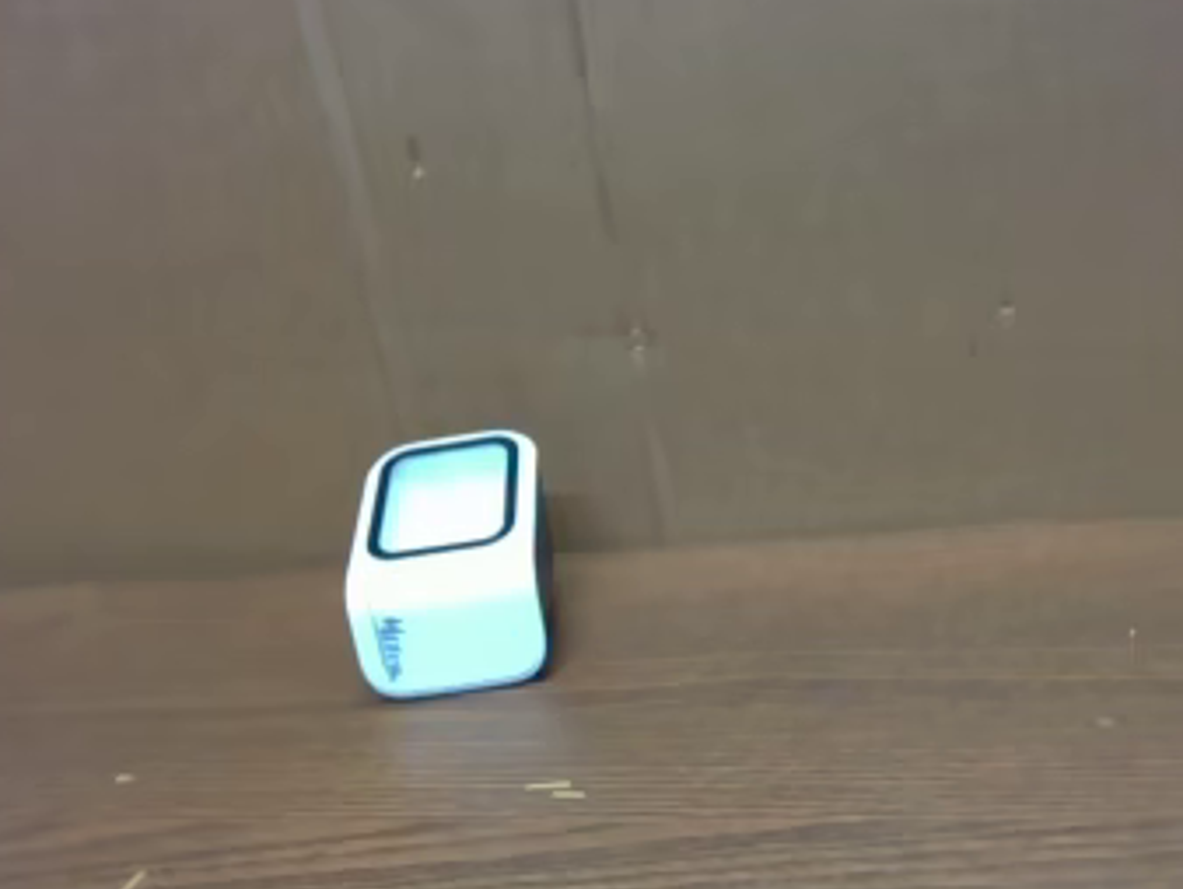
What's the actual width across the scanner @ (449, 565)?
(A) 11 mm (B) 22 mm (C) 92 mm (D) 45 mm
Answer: C
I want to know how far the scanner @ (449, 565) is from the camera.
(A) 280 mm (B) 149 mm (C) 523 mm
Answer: C
